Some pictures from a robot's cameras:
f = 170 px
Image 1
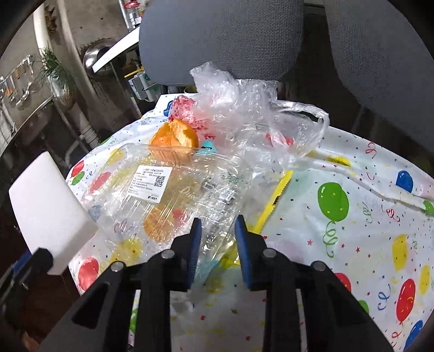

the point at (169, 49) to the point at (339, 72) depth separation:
11.3 centimetres
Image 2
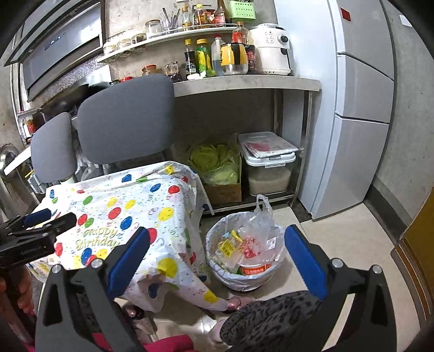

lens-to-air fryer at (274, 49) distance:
57.4 centimetres
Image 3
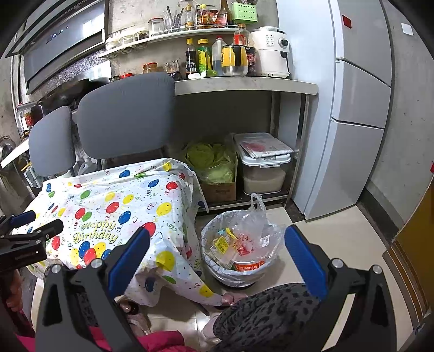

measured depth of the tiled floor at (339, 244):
70.4 centimetres
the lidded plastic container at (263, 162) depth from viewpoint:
77.5 centimetres
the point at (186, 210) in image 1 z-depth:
14.5 centimetres
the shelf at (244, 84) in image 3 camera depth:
53.3 centimetres
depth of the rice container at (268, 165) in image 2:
76.1 centimetres
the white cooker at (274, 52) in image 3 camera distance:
59.5 centimetres
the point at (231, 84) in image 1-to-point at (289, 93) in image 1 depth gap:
44.9 centimetres
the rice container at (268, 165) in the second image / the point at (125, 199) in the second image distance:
62.0 centimetres
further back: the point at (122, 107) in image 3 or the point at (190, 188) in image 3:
the point at (190, 188) in image 3
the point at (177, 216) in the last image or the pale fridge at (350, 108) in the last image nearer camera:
the point at (177, 216) in the last image
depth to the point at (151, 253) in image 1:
14.2 centimetres
